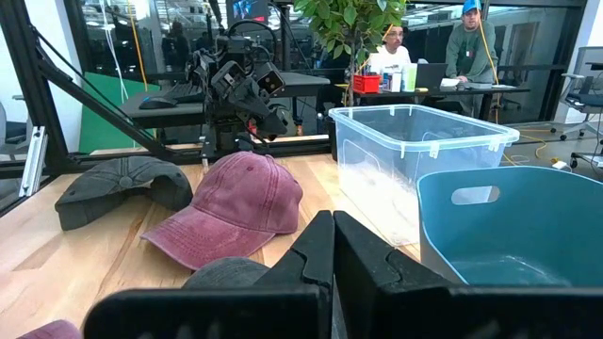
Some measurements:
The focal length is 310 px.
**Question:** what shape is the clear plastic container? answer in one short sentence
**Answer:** it's a rectangular box with an open top.

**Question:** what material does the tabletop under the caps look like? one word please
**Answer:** wood

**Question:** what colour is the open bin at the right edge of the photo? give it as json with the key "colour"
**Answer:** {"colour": "teal"}

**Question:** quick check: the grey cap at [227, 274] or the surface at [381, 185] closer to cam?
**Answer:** the grey cap at [227, 274]

